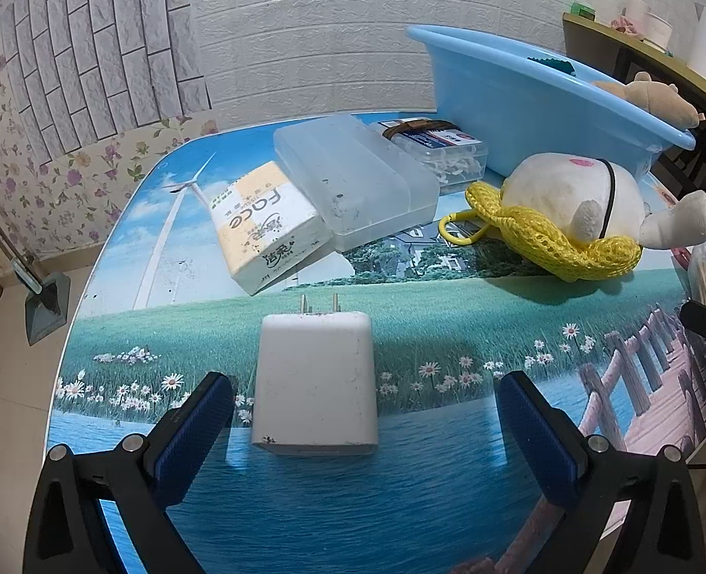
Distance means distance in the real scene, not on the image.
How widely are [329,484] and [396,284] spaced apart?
91mm

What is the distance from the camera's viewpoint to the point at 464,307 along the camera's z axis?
0.442 feet

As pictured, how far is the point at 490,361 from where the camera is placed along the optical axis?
0.386 feet

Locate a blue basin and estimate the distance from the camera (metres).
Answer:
[526, 95], 0.127 metres

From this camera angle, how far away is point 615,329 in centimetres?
12.1

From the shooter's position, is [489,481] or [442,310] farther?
[442,310]

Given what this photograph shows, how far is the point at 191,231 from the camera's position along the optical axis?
176 mm

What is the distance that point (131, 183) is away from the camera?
0.72 metres

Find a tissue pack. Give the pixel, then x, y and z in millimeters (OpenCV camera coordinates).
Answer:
[267,226], at (-37, -26, 133)

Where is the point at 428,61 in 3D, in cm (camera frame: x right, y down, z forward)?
(17.0, -52.2, 58.0)

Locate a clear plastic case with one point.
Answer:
(357, 177)

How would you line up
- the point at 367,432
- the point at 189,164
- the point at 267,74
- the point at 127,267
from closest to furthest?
1. the point at 367,432
2. the point at 127,267
3. the point at 189,164
4. the point at 267,74

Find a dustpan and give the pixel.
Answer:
(44,306)

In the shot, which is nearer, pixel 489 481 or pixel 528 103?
pixel 489 481

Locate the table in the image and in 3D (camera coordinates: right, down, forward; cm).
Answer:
(413, 311), at (2.6, 1.1, 13.5)

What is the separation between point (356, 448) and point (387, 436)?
0.061ft

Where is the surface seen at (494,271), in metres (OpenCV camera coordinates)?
(0.071, -0.008, 0.147)

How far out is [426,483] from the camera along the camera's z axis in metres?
0.09

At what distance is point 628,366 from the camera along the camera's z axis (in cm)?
10.8

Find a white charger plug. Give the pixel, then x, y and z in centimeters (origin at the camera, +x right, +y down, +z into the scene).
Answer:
(316, 383), at (-1.1, 2.9, 9.1)

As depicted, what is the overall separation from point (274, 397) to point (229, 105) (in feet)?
2.46

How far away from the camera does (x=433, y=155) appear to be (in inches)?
6.38

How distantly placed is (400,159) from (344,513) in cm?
16.3
